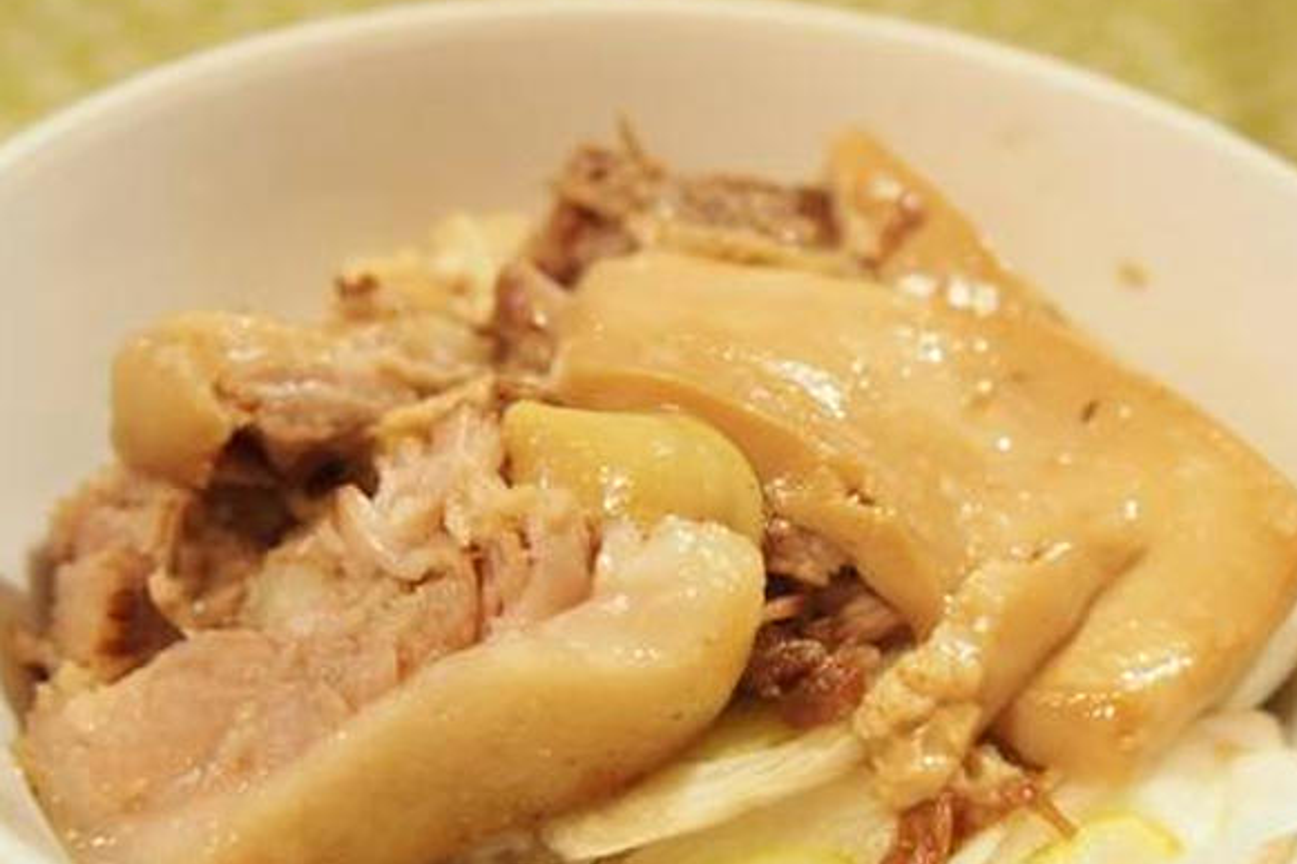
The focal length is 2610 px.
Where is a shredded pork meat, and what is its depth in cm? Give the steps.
Pixel: (668, 199)
Opposite edges: (550, 210), (831, 210)
Span in the image = 831 − 550 = 281 px
Real span ≈ 2.9 cm
Depth = focal length × real span / span in the image = 2610 × 2.9 / 281 = 26.9 cm
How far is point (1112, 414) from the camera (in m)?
0.246
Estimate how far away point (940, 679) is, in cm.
22.3
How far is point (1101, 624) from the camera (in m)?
0.235
